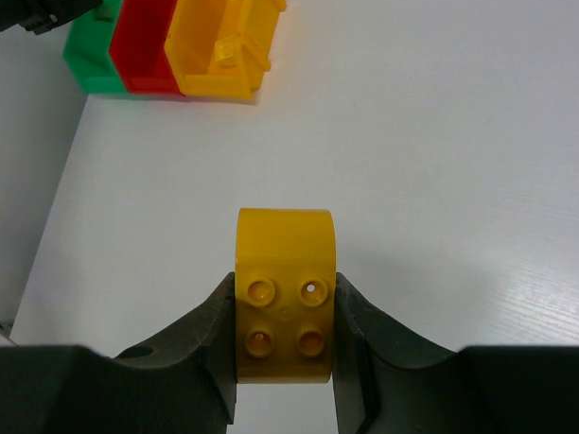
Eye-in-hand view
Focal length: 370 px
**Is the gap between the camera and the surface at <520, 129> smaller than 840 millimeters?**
yes

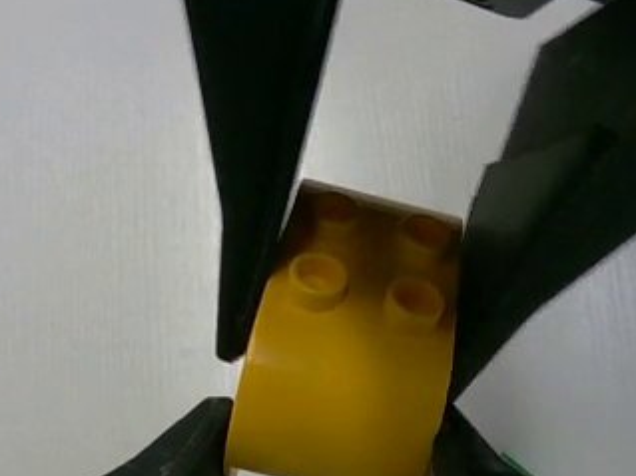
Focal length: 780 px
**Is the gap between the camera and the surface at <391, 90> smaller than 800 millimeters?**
yes

